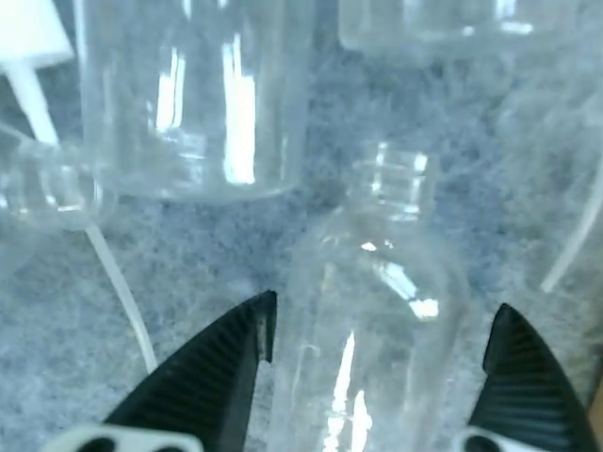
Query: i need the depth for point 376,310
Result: 12.7 centimetres
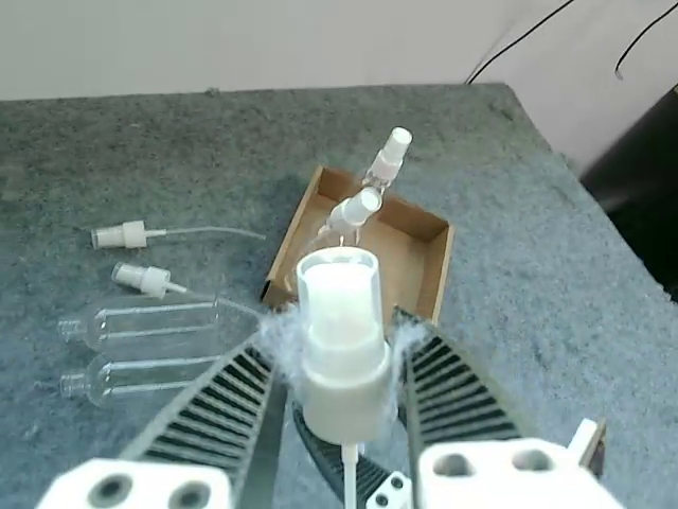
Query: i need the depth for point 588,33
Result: 72.2 centimetres
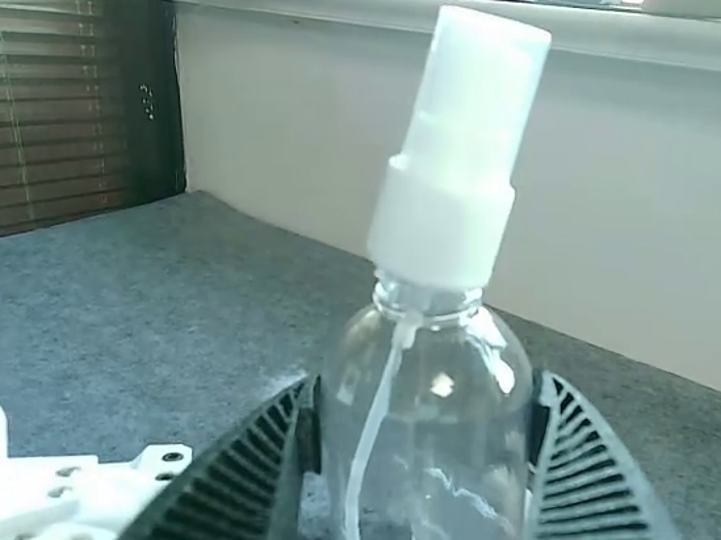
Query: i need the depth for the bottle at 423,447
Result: 11.4 centimetres
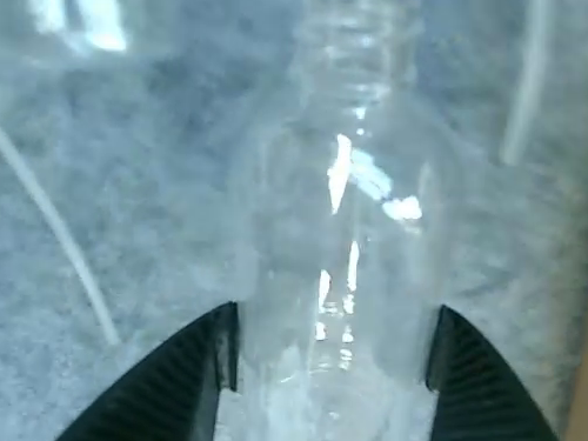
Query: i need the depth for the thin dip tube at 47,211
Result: 14.4 centimetres
